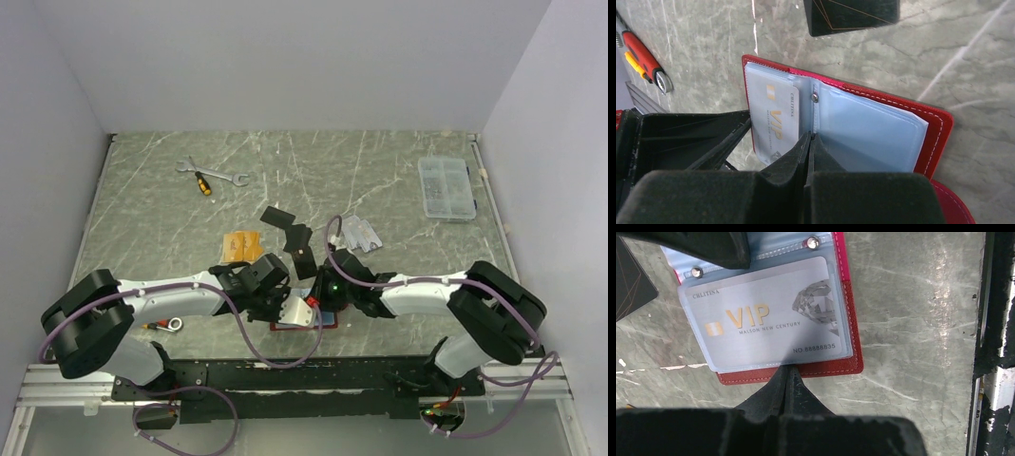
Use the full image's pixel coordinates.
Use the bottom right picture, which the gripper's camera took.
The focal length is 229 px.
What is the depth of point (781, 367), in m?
0.135
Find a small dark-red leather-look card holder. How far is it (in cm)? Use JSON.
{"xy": [854, 334], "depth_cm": 13.1}
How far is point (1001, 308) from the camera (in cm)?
11.4
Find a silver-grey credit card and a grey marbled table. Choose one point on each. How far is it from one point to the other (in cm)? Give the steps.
Silver-grey credit card: at (771, 319), depth ≈ 12.8 cm
Grey marbled table: at (919, 321), depth ≈ 12.6 cm
Gap in the image plane ≈ 8.2 cm
Depth gap = 12.8 - 12.6 = 0.2 cm
Total distance = √(gap in the image plane² + depth gap²) = √(8.2² + 0.2²) = 8.2 cm
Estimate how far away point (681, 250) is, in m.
0.099
